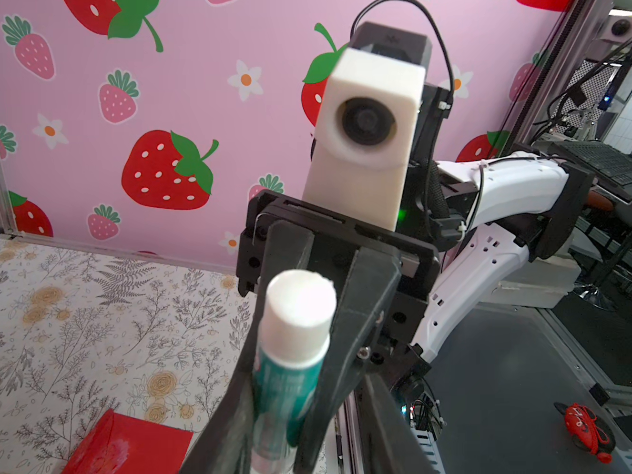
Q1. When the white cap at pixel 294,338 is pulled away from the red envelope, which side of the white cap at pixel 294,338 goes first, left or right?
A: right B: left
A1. A

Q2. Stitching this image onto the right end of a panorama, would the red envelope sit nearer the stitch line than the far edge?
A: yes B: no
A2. A

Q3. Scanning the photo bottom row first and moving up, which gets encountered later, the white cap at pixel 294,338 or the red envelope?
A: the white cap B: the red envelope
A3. A

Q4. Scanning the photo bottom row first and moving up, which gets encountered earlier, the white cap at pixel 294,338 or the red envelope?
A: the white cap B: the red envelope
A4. B

